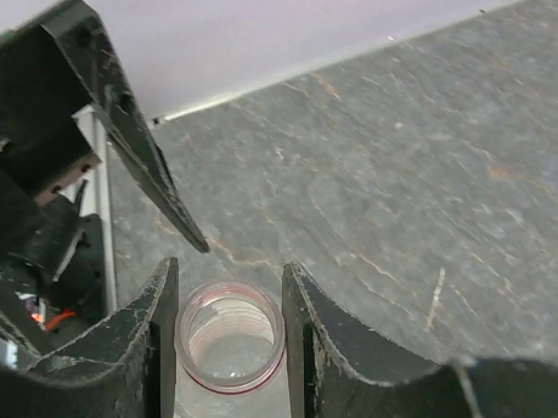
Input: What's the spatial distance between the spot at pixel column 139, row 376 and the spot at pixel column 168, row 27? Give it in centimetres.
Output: around 65.4 cm
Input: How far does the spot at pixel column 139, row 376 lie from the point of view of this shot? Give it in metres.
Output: around 0.075 m
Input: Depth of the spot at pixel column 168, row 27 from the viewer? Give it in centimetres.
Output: around 65.1 cm
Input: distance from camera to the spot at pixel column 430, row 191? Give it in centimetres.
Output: around 53.2 cm
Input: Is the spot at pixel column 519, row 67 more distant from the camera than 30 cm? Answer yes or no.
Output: yes
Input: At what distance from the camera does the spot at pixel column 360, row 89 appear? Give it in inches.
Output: around 25.5 in
